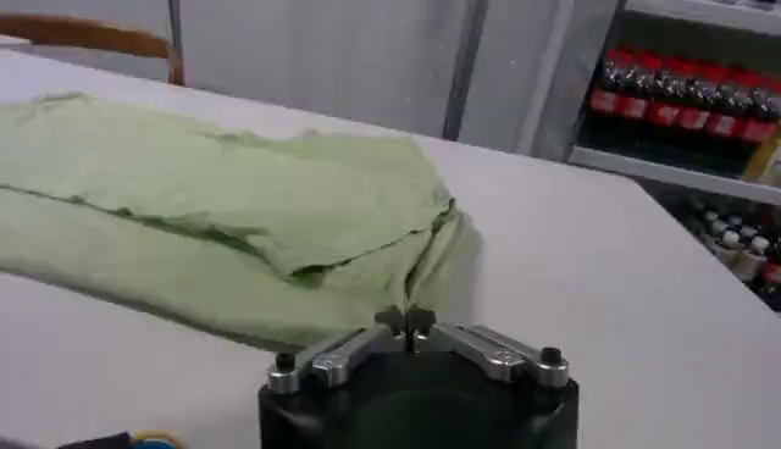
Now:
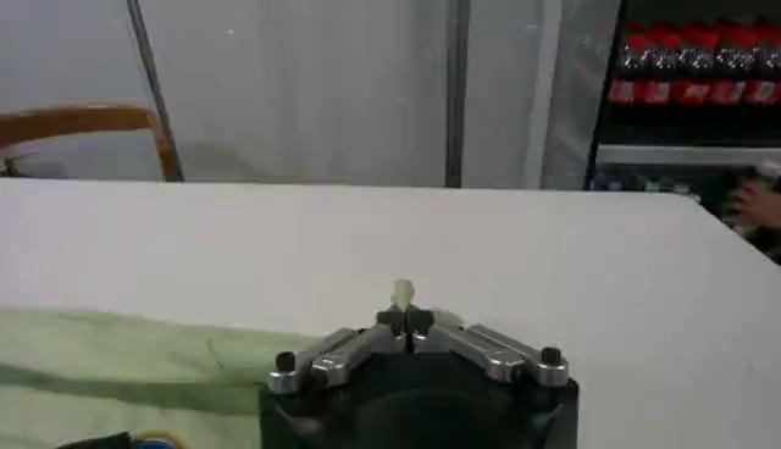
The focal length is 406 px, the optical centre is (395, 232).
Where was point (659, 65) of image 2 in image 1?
[640, 83]
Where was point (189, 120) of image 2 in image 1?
[205, 62]
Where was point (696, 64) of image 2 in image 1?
[670, 88]
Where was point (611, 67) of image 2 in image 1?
[596, 77]
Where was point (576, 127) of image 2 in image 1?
[560, 125]
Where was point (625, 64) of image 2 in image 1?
[610, 77]
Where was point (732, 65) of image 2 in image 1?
[700, 96]
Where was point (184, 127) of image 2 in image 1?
[199, 68]
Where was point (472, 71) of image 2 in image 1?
[480, 68]
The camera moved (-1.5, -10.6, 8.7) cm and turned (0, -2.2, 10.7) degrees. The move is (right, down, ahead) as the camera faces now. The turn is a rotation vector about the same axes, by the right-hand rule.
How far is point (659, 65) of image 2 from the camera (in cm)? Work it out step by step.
In image 1: (640, 83)
Lens distortion: small
Corrected for the turn = (640, 83) rotated by (0, 2.2, -10.7) degrees = (629, 34)
Parallax in y = 34 − 65 = -31 px
Pixels from centre = 34 − 232 = -198 px
Depth = (focal length × move down − pixels from centre × move ahead) ÷ parallax = (406 × (-10.6) − (-198) × 8.7) ÷ (-31) = (-4303.6 − (-1722.6)) ÷ (-31) = -2581 ÷ (-31) = 83.3 cm
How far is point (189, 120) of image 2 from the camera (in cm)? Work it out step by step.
In image 1: (205, 62)
Lens distortion: small
Corrected for the turn = (205, 62) rotated by (0, 2.2, -10.7) degrees = (196, 101)
Parallax in y = 101 − 120 = -19 px
Pixels from centre = 101 − 232 = -131 px
Depth = (focal length × move down − pixels from centre × move ahead) ÷ parallax = (406 × (-10.6) − (-131) × 8.7) ÷ (-19) = (-4303.6 − (-1139.7)) ÷ (-19) = -3163.9 ÷ (-19) = 166.5 cm
